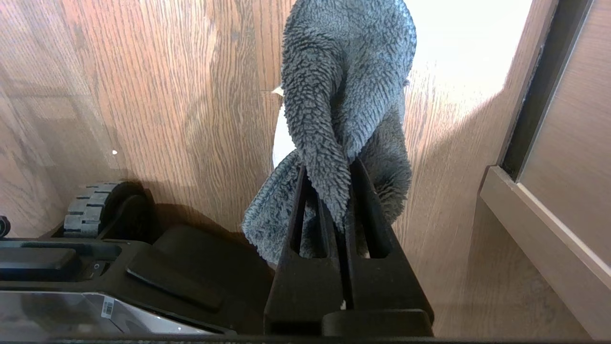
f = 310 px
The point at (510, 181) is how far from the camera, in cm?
44.8 cm, roughly.
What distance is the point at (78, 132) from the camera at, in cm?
48.9 cm.
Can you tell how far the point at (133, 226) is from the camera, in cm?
It's about 49.7 cm away.
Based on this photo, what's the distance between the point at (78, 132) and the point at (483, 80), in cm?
I'd say 62.6 cm.
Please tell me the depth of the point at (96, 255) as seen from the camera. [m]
Around 0.378 m.
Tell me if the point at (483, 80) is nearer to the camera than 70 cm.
Yes
